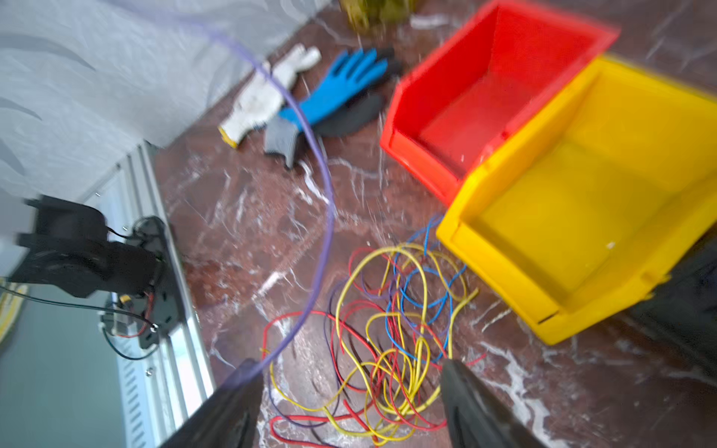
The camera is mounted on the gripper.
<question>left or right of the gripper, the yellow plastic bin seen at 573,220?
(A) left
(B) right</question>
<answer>B</answer>
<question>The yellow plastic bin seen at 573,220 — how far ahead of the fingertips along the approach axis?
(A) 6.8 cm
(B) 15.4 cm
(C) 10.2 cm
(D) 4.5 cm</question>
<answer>B</answer>
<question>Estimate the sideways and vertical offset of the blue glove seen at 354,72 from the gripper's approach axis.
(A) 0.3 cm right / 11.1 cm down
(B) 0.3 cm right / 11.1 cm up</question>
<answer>B</answer>
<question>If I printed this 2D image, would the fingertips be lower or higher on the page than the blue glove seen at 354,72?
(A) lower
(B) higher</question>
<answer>A</answer>
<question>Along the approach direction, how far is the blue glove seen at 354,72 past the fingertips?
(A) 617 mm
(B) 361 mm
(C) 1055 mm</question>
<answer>B</answer>
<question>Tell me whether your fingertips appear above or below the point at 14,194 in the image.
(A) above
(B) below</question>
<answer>B</answer>
